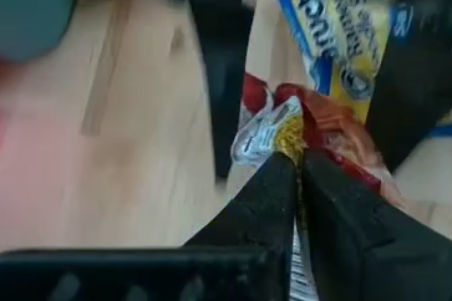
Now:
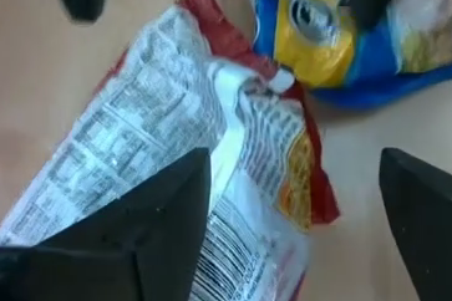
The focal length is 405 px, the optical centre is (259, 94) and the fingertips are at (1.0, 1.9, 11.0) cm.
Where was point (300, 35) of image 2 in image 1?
[346, 93]
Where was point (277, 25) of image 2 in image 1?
[331, 84]
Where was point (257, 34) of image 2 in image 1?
[314, 87]
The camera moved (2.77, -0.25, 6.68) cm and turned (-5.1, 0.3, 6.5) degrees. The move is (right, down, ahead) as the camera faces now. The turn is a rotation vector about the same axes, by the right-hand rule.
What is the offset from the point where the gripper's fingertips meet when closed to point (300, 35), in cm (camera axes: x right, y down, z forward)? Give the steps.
In image 1: (346, 93)
Lens distortion: small
With the camera's turn undone = (346, 93) rotated by (5.1, -0.3, -6.5) degrees = (342, 47)
Shift in x = 342 - 300 = 42 px
Pixels from centre = 342 - 259 = 83 px
Depth = (focal length · move right - pixels from centre · move ahead) / shift = (405 · 2.77 - 83 · 6.68) / 42 = (1121.85 - 554.44) / 42 = 567.41 / 42 = 13.5 cm
Right of the camera = (x - centre x) · depth / focal length = (300 - 259) · 13.5 / 405 = 1.4 cm
Down from the camera = (y - centre y) · depth / focal length = (35 - 94) · 13.5 / 405 = -2.0 cm
Offset = (right, down, depth) - fingertips = (1.4, -2.0, 13.5) - (1.0, 1.9, 11.0) = (0.4, -3.9, 2.5) cm
Between the fingers? no
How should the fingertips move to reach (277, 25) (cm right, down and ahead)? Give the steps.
In image 1: (331, 84)
Lens distortion: small
With the camera's turn undone = (331, 84) rotated by (5.1, -0.3, -6.5) degrees = (326, 40)
Shift in x = 326 - 277 = 49 px
Pixels from centre = 326 - 259 = 67 px
Depth = (focal length · move right - pixels from centre · move ahead) / shift = (405 · 2.77 - 67 · 6.68) / 49 = (1121.85 - 447.56) / 49 = 674.29 / 49 = 13.8 cm
Right of the camera = (x - centre x) · depth / focal length = (277 - 259) · 13.8 / 405 = 0.6 cm
Down from the camera = (y - centre y) · depth / focal length = (25 - 94) · 13.8 / 405 = -2.4 cm
Offset = (right, down, depth) - fingertips = (0.6, -2.4, 13.8) - (1.0, 1.9, 11.0) = (-0.4, -4.3, 2.8) cm
Between the fingers? no
